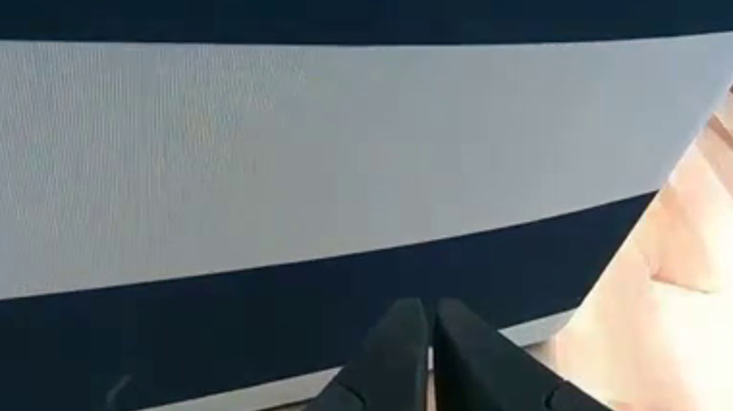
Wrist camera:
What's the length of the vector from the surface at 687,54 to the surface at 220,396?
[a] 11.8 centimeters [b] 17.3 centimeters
b
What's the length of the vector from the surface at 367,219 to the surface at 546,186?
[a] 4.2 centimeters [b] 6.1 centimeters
b
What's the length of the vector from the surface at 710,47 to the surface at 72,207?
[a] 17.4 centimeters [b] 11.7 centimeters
a
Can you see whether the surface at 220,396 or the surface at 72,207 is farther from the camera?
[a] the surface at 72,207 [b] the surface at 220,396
b
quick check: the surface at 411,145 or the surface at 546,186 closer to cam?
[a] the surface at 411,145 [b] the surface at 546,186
a
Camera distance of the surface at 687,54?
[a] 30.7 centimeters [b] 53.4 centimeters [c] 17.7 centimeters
c
